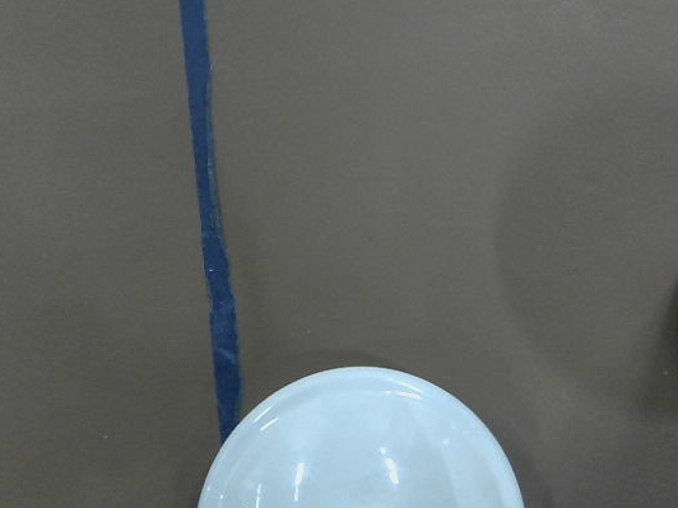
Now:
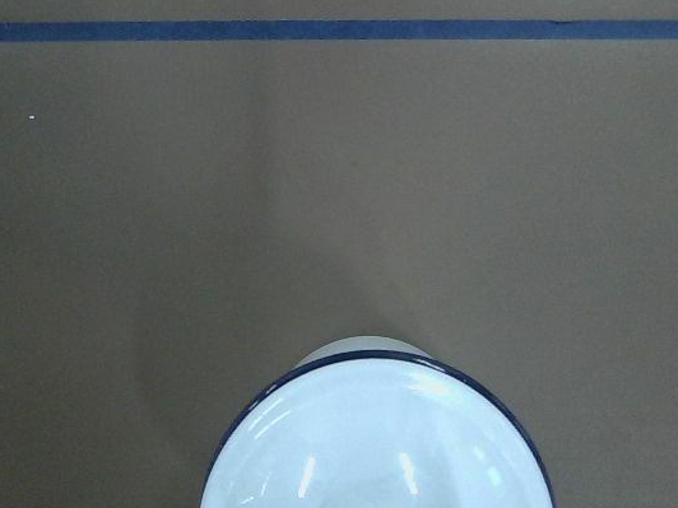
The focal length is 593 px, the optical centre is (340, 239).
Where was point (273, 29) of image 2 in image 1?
out of view
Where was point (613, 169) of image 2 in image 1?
out of view
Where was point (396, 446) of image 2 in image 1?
out of view
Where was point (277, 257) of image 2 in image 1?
[641, 119]
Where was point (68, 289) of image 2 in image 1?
[378, 192]
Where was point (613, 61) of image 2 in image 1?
out of view
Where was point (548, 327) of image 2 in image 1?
out of view
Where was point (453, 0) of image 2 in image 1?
out of view
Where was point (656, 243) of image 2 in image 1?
out of view
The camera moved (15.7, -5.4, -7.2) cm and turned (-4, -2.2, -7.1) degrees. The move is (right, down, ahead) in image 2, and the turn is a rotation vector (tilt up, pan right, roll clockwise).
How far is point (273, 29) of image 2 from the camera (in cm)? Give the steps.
Same point in image 1: out of view, so can't triangulate
Estimated depth ≈ 29.1 cm
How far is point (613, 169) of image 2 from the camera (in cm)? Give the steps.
Same point in image 1: out of view, so can't triangulate
Estimated depth ≈ 28.5 cm
